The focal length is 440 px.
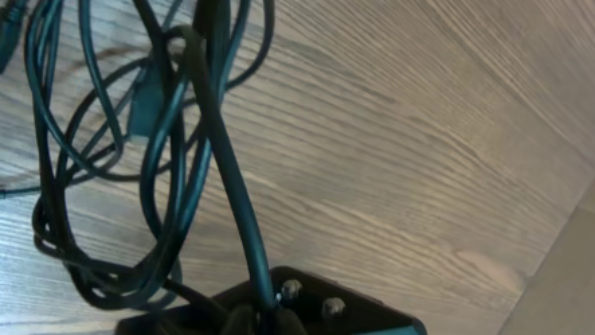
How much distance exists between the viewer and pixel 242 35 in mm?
328

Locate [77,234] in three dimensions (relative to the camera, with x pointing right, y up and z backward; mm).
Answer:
(-166, -50, -316)

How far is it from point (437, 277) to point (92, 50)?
0.515 m

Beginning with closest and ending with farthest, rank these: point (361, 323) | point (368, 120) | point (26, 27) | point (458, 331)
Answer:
point (361, 323) < point (26, 27) < point (368, 120) < point (458, 331)

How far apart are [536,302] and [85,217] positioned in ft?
2.442

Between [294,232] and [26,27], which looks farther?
[294,232]

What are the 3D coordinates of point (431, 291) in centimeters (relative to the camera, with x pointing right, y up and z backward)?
(18.5, -17.1, -61.3)

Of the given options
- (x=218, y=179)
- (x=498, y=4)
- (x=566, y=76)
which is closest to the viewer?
(x=218, y=179)

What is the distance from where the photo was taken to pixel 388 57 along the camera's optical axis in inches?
16.44

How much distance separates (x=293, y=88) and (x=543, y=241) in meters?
0.579

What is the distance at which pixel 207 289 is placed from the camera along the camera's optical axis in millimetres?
403

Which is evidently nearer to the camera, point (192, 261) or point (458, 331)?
point (192, 261)

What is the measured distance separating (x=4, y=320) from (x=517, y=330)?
77.1cm

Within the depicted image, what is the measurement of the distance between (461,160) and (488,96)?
0.080 meters

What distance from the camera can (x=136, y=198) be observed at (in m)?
0.333

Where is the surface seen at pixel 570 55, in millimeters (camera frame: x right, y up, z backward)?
(347, 142, -579)

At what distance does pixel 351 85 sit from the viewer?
40.6 cm

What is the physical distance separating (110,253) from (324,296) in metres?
0.249

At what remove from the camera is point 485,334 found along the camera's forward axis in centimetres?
75.7

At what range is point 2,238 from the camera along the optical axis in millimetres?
289

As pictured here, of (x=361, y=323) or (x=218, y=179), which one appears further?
(x=218, y=179)

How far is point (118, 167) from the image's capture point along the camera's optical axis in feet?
1.038

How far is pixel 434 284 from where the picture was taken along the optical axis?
1.995 ft
